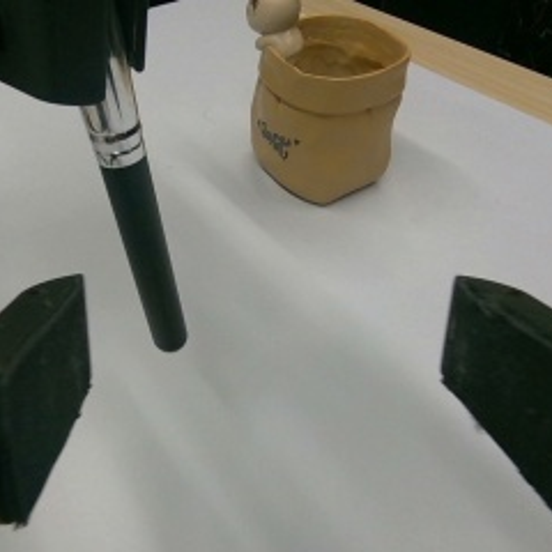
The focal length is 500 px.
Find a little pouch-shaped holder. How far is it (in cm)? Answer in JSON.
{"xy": [327, 88], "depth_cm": 23.1}
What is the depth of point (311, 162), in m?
0.263
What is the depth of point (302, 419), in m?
0.197
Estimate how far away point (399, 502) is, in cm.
17.4
